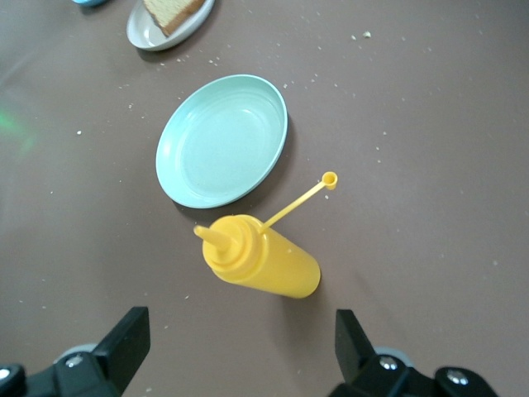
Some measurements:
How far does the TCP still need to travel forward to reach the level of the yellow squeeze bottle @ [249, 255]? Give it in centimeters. 3.7
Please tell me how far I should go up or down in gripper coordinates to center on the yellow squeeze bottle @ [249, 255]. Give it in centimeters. up: 2.1
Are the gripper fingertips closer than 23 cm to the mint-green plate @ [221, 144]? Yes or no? No
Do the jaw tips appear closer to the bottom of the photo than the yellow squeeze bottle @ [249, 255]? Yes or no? Yes
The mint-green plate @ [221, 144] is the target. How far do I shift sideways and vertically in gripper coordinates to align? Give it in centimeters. left: 4.9; up: 10.3
